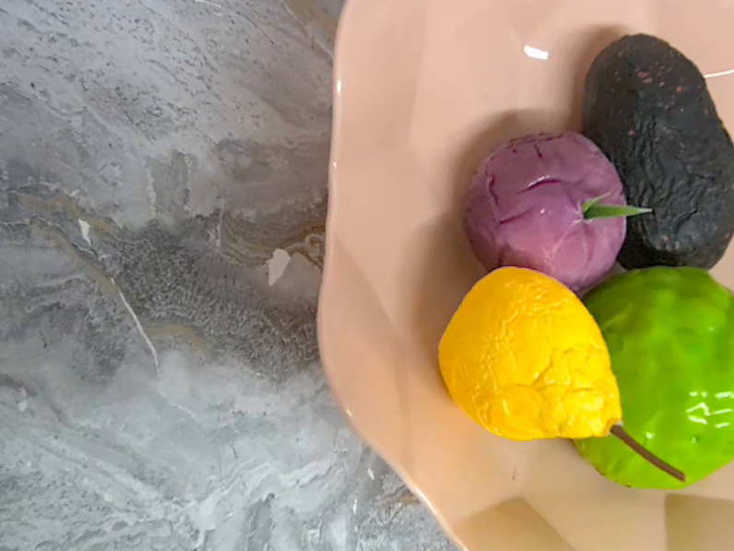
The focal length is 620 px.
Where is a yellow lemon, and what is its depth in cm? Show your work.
Location: (524, 354)
Opposite edges: (438, 358), (608, 349)
Span in pixels = √((608 − 438)² + (358 − 349)²) = 170 px
Actual span ≈ 5.3 cm
Distance from the camera = focal length × actual span / span in pixels = 620 × 5.3 / 170 = 19.3 cm
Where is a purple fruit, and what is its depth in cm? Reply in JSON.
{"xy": [546, 212], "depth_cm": 20.5}
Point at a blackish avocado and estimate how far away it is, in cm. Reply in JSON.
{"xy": [661, 150], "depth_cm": 22.6}
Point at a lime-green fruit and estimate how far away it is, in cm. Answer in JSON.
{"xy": [679, 367], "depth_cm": 20.0}
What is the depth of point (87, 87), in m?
0.206
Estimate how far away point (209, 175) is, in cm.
21.8
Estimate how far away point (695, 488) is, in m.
0.248
